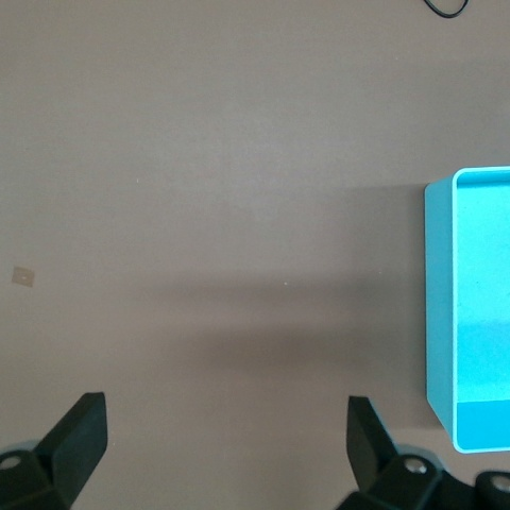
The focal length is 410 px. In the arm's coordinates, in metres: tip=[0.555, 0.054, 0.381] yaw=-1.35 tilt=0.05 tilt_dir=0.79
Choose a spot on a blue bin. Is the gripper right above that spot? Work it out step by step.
Blue bin: at (438, 308)
Where the gripper would land: (254, 279)
Offset right in the picture ≈ 0.226 m
Offset up in the picture ≈ -0.034 m
Picture right, in the arm's axes = (cos(yaw), sin(yaw)) = (cos(-1.35), sin(-1.35)) = (0.219, -0.976)
Picture up, in the arm's axes = (-sin(yaw), cos(yaw)) = (0.976, 0.219)
Move = offset right · picture right + offset up · picture up = 0.226 · (0.219, -0.976) + (-0.034) · (0.976, 0.219) = (0.016, -0.228) m
Goal = tip + move = (0.555, 0.054) + (0.016, -0.228) = (0.571, -0.174) m
Distance to move = √(0.016² + (-0.228)²) = 0.229 m
Lined up (within 0.02 m)? 0.229 ≥ 0.02, so no
